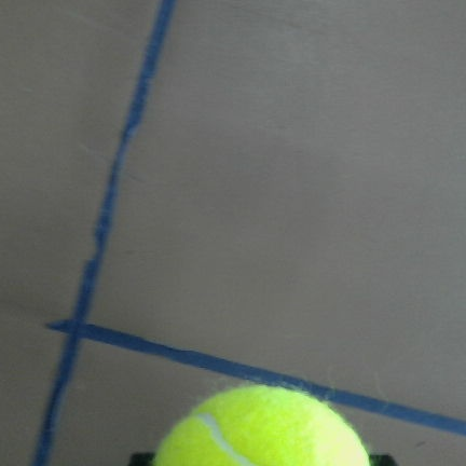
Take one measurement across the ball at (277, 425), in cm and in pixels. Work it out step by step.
True size ≈ 4.9 cm
Edge pixels: (176, 425), (348, 425)
Size in the image = 348 − 176 = 172 px
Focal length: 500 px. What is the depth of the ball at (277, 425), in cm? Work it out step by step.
Depth = focal length × true size ÷ size in the image = 500 × 4.9 ÷ 172 = 14.2 cm
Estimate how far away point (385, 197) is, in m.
0.33
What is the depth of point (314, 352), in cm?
32.0
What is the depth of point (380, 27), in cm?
33.7
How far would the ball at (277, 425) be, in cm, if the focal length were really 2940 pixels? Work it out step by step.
Depth = focal length × true size ÷ size in the image = 2940 × 4.9 ÷ 172 = 83.8 cm
